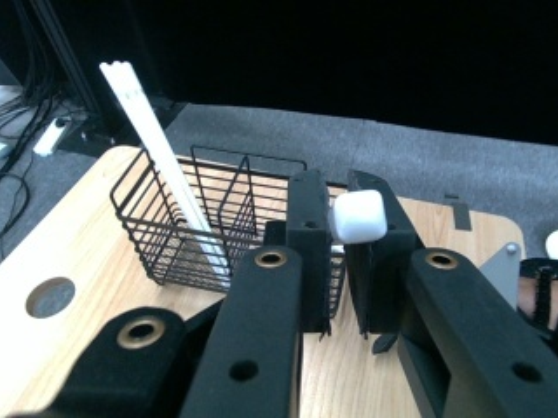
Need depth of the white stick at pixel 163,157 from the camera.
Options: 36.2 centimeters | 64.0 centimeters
36.2 centimeters
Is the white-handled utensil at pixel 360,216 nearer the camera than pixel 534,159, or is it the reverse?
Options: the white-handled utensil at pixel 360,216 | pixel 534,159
the white-handled utensil at pixel 360,216
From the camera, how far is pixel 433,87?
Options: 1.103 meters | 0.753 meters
1.103 meters
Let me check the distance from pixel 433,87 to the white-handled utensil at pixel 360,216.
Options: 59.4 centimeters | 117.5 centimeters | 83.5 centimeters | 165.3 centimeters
117.5 centimeters
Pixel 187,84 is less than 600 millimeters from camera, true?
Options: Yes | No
No
